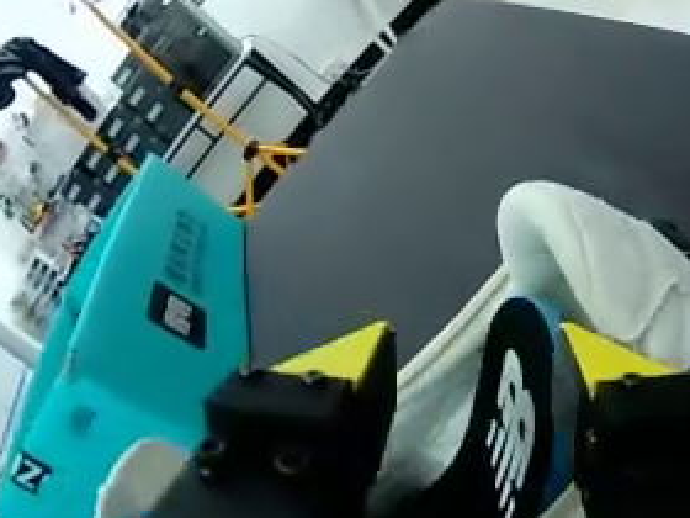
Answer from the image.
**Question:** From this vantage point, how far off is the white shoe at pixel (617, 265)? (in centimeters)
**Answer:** 10.1cm

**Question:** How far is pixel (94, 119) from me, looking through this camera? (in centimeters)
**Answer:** 245.4cm

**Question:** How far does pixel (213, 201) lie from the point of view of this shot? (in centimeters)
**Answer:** 67.0cm

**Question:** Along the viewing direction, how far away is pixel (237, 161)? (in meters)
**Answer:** 3.129m

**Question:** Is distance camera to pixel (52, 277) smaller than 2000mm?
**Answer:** No

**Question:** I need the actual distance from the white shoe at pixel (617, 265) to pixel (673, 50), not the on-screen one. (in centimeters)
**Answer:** 23.0cm

